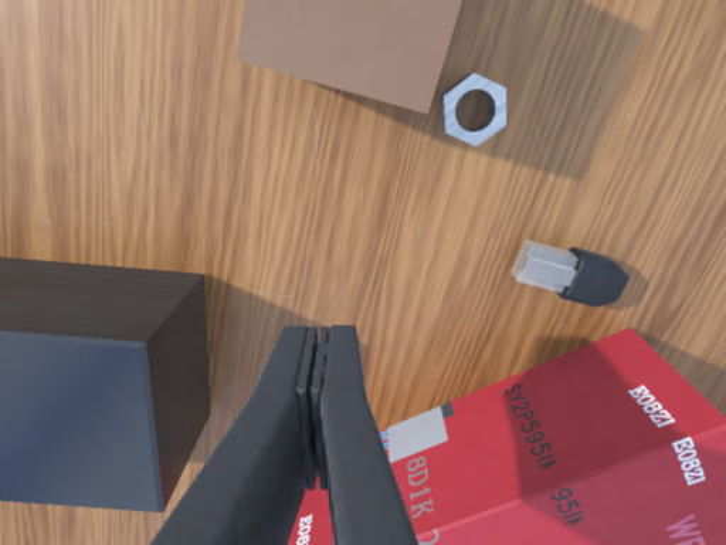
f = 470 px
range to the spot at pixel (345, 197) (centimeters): 14
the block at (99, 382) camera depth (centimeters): 11
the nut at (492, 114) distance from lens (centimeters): 13
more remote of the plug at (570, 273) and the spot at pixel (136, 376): plug at (570, 273)
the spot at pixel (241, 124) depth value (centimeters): 13
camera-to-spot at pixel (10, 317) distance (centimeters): 12
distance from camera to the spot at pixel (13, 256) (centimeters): 15
